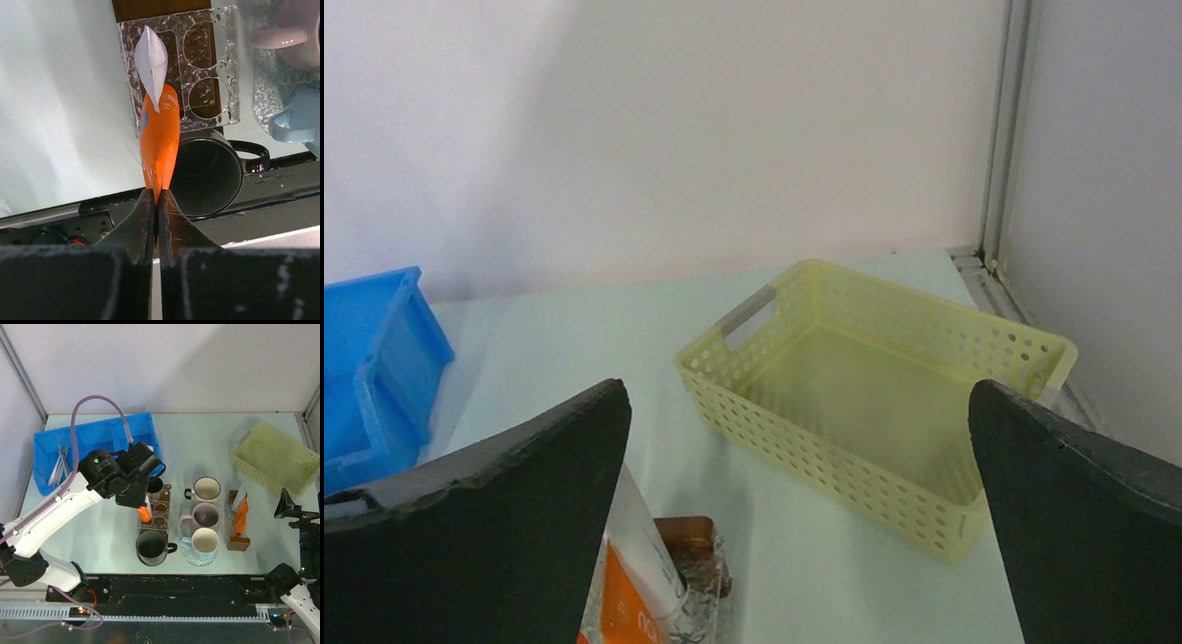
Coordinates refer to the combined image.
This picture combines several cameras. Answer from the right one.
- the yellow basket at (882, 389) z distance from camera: 56 cm
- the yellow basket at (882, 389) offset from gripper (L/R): 8 cm right
